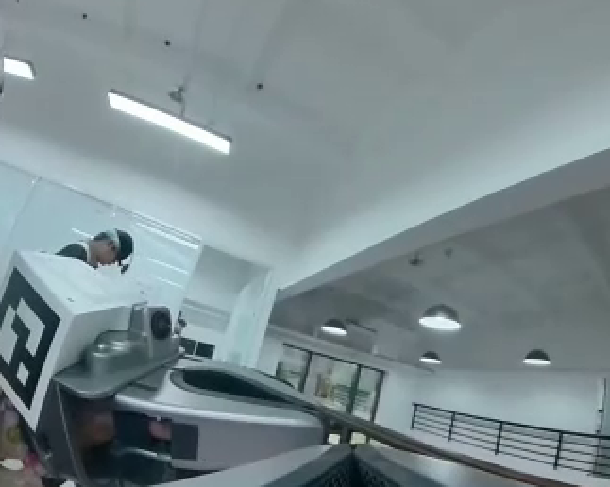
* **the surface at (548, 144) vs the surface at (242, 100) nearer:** The surface at (548, 144)
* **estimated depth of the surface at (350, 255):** 2.28 metres
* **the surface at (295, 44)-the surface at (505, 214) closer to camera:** The surface at (505, 214)
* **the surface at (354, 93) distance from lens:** 2.68 metres
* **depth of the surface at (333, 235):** 2.84 metres
